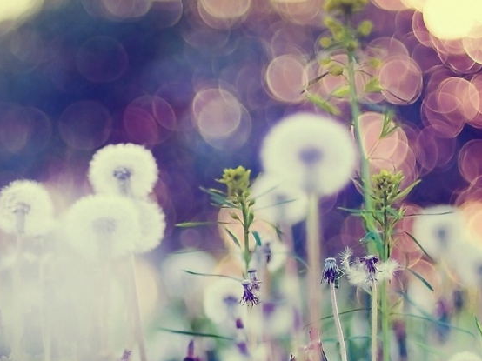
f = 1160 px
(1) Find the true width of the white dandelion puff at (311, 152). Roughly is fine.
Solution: 45 mm.
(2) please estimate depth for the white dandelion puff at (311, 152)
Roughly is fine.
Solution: 540 mm.
